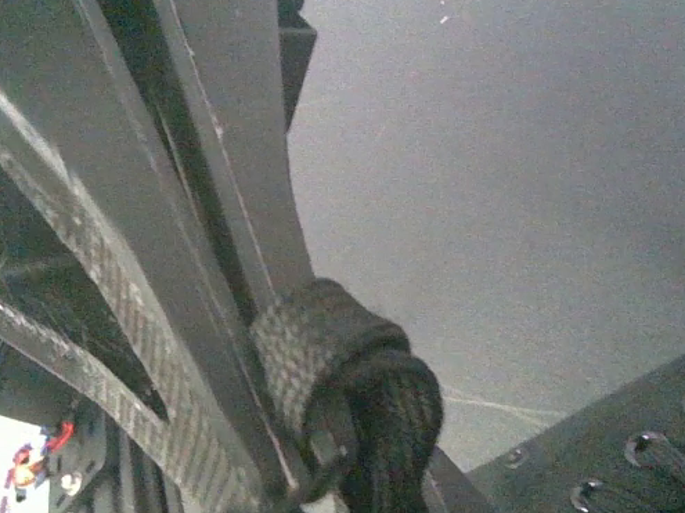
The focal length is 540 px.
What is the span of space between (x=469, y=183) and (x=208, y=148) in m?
0.221

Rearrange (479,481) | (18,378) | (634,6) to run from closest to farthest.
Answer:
(479,481), (634,6), (18,378)

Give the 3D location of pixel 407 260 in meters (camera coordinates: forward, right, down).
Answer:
(0.270, 0.032, 0.002)

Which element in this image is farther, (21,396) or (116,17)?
(21,396)

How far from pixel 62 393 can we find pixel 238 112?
401 mm

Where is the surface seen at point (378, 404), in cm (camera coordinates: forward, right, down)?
(6.0, 0.4, 1.7)

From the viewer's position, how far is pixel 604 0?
0.883 ft

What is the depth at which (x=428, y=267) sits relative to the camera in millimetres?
258

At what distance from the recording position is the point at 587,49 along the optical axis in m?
0.261

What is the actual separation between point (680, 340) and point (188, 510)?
250 millimetres

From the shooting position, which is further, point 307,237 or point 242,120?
point 307,237

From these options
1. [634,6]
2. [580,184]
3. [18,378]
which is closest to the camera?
[580,184]

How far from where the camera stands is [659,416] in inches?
5.06

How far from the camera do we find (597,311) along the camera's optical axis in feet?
0.634

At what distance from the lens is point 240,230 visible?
0.061 metres

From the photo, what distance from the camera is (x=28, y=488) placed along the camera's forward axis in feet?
1.328

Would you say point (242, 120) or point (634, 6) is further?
point (634, 6)

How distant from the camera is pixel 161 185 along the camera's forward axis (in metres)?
0.058

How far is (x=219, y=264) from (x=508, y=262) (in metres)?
0.187

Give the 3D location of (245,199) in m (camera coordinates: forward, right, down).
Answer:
(0.062, -0.011, -0.006)

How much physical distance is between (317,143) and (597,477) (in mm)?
304

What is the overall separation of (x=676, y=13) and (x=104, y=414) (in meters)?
0.401

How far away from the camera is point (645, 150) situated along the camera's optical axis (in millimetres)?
213
